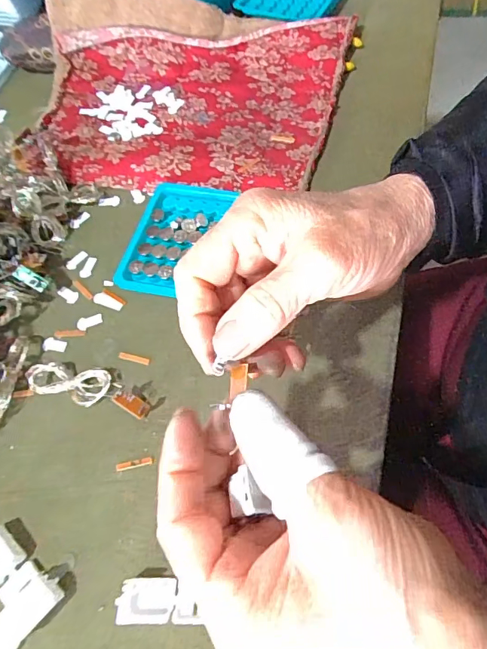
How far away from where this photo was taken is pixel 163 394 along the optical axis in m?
0.304

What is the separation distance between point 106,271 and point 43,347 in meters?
0.068

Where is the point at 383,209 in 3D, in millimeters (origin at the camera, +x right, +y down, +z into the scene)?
(65, -53, 190)

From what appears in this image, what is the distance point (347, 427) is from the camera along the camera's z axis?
27.3cm

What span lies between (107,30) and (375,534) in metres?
0.460

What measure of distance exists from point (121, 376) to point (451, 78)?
1519 mm

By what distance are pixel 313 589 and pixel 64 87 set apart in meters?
0.461

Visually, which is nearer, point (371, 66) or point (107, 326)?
point (107, 326)

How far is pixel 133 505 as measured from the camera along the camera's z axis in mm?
283

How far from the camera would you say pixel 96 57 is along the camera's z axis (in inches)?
16.40

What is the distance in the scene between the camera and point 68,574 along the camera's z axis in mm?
274

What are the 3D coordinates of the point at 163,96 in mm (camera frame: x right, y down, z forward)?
(-74, -216, 405)

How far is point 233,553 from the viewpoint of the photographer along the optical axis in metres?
0.172

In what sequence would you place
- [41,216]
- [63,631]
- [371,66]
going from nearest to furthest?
[63,631] → [41,216] → [371,66]

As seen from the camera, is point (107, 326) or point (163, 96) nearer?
point (107, 326)

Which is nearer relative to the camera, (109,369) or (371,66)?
(109,369)

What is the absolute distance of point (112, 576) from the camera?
0.270m

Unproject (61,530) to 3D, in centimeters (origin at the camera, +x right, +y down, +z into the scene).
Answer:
(-10.1, 11.4, 28.6)

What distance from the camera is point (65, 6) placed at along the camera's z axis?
1.312ft

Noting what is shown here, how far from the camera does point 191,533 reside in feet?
0.575

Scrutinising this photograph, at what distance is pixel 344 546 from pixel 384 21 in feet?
1.608

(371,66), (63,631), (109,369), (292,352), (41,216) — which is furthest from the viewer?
(371,66)

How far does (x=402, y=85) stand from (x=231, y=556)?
42.8 cm
